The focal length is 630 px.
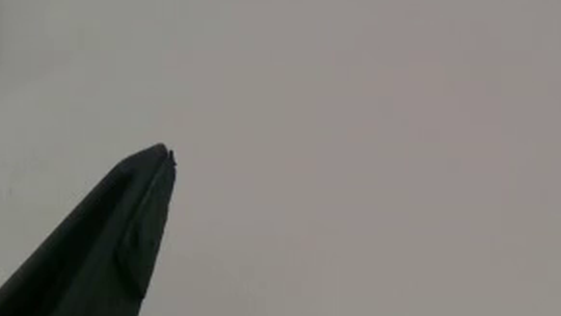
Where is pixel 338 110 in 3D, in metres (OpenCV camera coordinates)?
(0.042, -0.033, 0.446)

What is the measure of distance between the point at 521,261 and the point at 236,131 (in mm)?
206

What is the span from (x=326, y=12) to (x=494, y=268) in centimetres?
27.9

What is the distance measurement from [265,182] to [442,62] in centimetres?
17.4

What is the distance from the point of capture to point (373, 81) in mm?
465

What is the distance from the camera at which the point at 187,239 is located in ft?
1.241

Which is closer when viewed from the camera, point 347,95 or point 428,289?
point 428,289

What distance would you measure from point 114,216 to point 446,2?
19.05 inches

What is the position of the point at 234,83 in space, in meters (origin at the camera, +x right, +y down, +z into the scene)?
(-0.032, -0.054, 0.476)

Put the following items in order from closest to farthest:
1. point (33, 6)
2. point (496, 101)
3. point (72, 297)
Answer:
point (72, 297), point (496, 101), point (33, 6)

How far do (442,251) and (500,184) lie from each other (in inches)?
2.64

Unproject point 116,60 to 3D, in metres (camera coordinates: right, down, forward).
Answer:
(-0.123, -0.074, 0.508)

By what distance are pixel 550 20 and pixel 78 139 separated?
1.241ft

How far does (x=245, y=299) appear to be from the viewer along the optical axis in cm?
34.6

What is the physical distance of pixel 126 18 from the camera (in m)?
0.552

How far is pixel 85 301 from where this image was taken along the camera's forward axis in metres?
0.084

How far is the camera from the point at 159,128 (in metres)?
0.449

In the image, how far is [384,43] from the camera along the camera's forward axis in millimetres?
497

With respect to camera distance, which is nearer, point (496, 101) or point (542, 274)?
point (542, 274)

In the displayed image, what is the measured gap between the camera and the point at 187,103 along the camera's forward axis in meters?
0.465

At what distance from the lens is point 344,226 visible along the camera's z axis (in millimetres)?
373

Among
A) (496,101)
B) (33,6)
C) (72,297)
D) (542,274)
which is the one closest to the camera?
(72,297)

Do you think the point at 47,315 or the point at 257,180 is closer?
the point at 47,315
